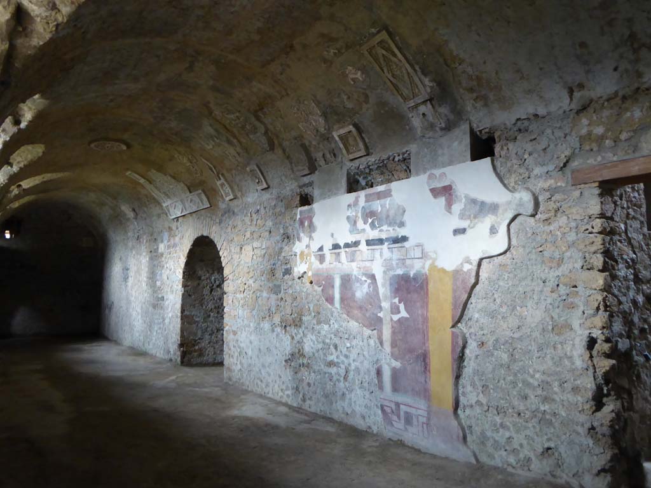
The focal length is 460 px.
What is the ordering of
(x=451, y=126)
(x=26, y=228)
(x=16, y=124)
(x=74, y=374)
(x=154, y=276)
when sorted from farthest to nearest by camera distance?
(x=26, y=228), (x=154, y=276), (x=74, y=374), (x=16, y=124), (x=451, y=126)

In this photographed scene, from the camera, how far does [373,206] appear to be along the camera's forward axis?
4.50m

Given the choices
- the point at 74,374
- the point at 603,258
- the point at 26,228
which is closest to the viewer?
the point at 603,258

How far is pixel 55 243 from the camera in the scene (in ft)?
45.2

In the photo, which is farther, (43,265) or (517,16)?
(43,265)

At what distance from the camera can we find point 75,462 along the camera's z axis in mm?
3701

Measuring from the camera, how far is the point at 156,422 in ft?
15.6

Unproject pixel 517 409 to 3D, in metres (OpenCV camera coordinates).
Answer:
(1.38, 1.19, 3.32)

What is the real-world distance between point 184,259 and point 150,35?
478cm

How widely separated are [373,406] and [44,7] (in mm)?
3953

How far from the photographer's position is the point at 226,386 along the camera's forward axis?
642 centimetres

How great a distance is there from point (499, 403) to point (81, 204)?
11.9 metres

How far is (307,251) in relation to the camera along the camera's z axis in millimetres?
5289

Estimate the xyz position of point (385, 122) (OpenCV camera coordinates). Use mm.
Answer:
(567, -1144, 4355)

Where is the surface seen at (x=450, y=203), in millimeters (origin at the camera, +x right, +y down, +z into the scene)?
(1035, -334, 3820)

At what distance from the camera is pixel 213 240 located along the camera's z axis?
7215 millimetres

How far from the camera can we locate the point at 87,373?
24.3 ft

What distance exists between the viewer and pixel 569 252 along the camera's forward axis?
3150mm

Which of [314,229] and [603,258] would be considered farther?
[314,229]

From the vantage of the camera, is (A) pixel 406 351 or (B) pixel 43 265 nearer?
(A) pixel 406 351

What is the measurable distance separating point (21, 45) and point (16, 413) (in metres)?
4.17

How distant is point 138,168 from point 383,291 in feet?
18.4

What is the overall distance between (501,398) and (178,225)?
6641mm
